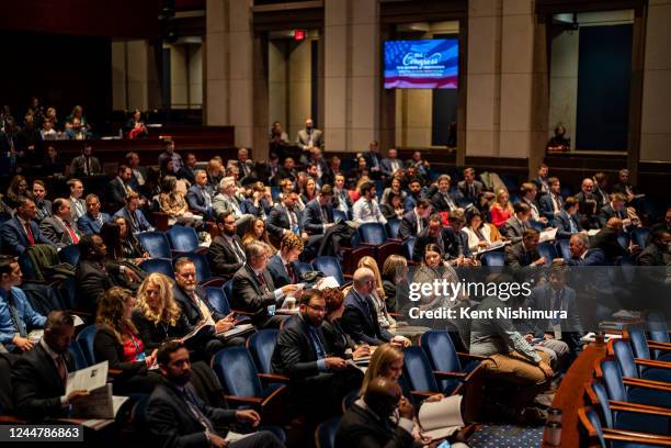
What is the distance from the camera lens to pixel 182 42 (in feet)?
75.5

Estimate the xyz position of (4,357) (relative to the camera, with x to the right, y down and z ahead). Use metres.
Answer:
(-1.85, 0.74, 4.52)

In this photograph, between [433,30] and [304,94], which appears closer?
[433,30]

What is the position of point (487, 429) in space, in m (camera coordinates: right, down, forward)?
(1.14, 1.55, 6.08)

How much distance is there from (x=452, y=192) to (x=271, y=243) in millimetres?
4351

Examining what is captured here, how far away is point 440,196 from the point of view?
486 inches

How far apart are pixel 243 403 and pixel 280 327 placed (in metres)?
0.99

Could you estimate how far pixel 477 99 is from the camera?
15.0 m

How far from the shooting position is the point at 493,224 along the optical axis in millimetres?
11031

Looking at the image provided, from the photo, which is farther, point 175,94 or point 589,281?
point 175,94

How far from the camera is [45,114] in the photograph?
1820 cm

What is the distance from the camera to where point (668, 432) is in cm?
496

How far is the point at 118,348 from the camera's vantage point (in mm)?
5078

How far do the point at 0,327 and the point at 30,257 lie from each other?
1.93 metres

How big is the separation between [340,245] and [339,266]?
181cm

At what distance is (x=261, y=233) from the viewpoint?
327 inches

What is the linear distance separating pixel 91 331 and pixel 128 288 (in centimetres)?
176

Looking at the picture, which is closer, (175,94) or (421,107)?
(421,107)

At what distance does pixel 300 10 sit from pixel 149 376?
1316 cm

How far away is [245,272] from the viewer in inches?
262

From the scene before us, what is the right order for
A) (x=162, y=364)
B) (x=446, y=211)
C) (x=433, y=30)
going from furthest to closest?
(x=433, y=30)
(x=446, y=211)
(x=162, y=364)

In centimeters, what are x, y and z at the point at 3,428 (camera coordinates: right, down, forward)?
(-173, 107, 423)

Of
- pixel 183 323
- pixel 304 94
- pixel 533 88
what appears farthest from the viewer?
pixel 304 94
